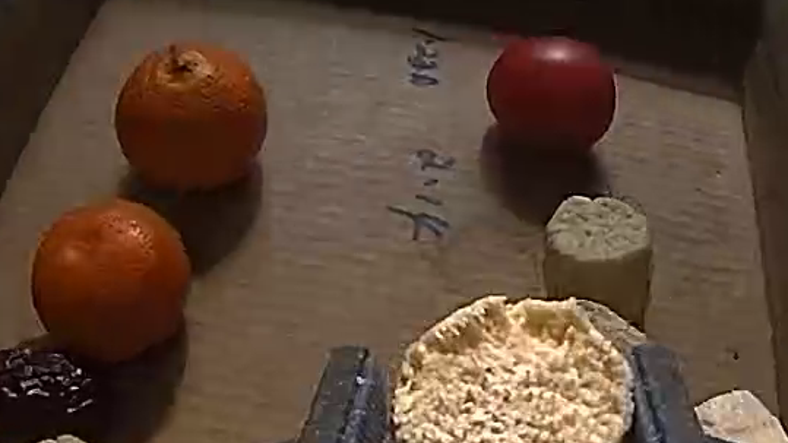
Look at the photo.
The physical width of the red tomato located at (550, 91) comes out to 3.1 centimeters.
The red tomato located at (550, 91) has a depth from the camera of 21.8 centimeters.
